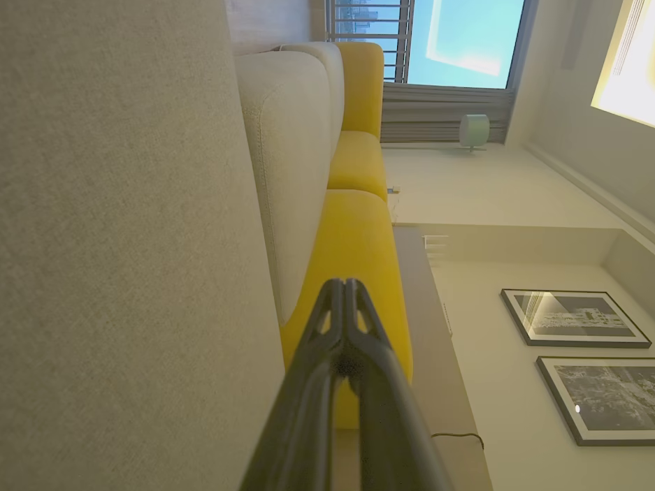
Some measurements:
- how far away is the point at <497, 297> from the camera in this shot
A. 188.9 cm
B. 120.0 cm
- A. 188.9 cm
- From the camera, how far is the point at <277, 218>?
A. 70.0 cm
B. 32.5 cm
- A. 70.0 cm
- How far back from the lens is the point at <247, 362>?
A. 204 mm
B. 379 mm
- B. 379 mm
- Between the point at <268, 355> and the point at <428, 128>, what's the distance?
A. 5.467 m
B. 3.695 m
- B. 3.695 m
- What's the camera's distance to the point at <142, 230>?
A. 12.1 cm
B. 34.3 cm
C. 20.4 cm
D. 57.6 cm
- C. 20.4 cm
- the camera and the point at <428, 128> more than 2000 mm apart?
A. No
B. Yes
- B. Yes
